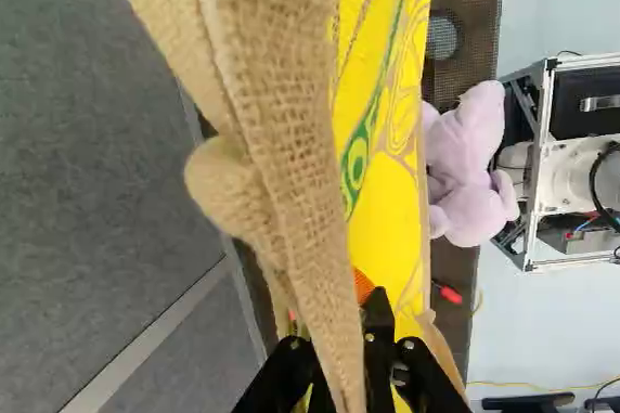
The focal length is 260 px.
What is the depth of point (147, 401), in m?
0.407
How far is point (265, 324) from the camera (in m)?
0.768
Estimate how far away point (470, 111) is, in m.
0.416
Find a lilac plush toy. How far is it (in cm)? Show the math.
Location: (472, 199)
Opposite edges: (465, 94), (476, 244)
Size in pixels = sqrt((476 - 465)^2 + (244 - 94)^2) = 150 px
Physical size: about 27.3 cm
Depth = focal length * physical size / size in pixels = 260 * 27.3 / 150 = 47.3 cm
